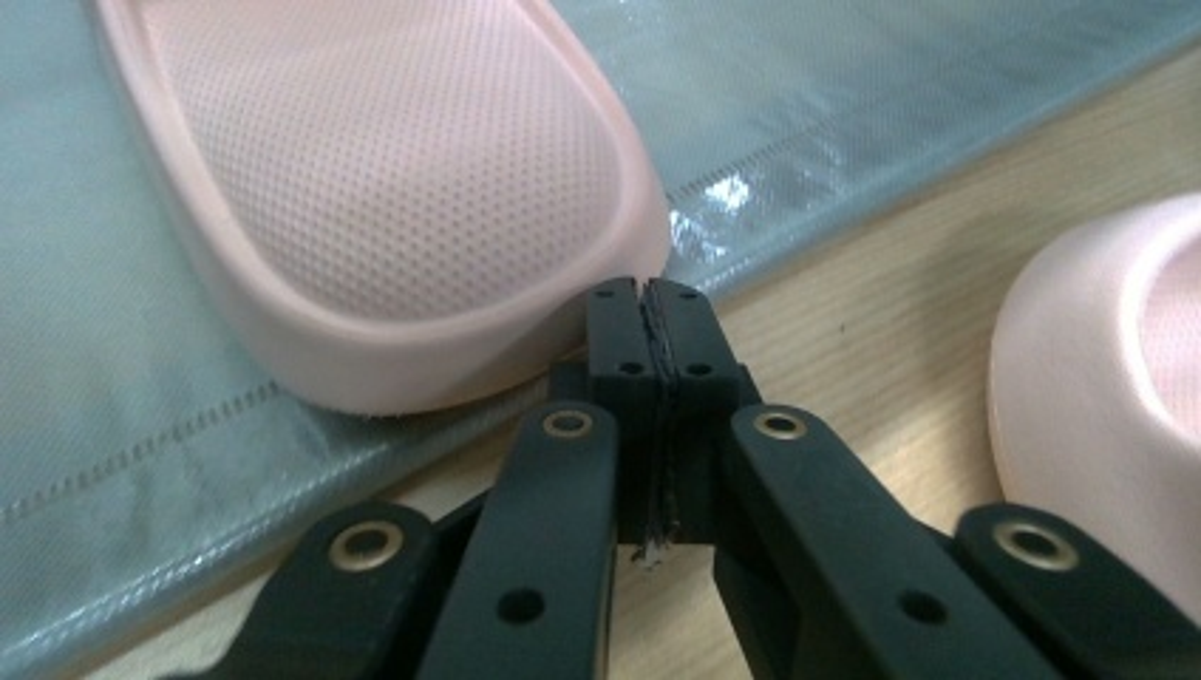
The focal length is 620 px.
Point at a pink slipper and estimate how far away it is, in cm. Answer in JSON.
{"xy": [383, 199], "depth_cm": 10.5}
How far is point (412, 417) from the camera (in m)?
0.117
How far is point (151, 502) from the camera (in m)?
0.106
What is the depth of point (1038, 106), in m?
0.169
